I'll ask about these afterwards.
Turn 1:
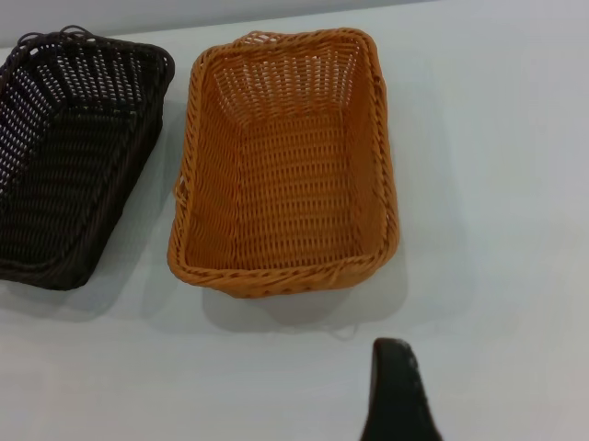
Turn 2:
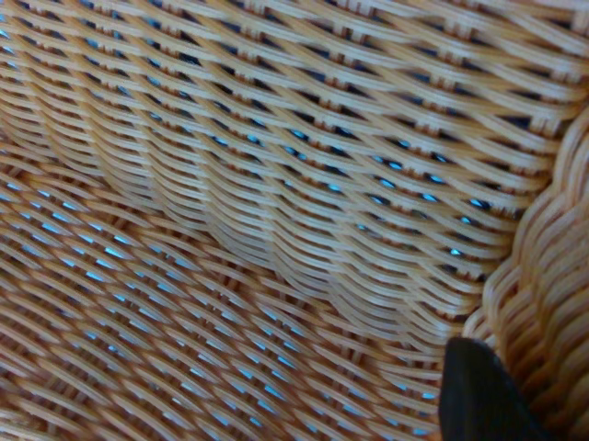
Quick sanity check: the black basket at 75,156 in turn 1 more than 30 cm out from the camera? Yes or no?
yes
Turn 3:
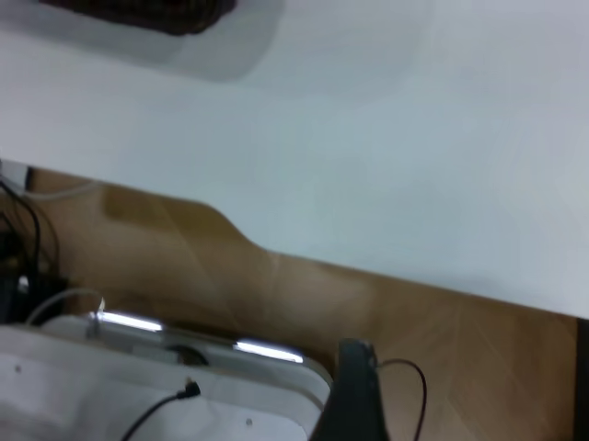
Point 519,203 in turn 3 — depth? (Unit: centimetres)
Approximately 40.0 cm.
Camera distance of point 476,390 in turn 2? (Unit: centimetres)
Its depth is about 10.0 cm.
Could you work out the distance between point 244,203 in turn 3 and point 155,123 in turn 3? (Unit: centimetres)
About 9.2 cm apart.
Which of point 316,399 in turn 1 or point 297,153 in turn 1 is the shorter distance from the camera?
Point 316,399 in turn 1 is closer to the camera.
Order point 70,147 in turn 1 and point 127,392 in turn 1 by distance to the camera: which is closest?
Point 127,392 in turn 1, it seems.
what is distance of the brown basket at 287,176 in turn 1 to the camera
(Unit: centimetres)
Depth: 58.7 cm.
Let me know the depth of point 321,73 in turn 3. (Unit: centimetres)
Somewhere near 41.6 cm.
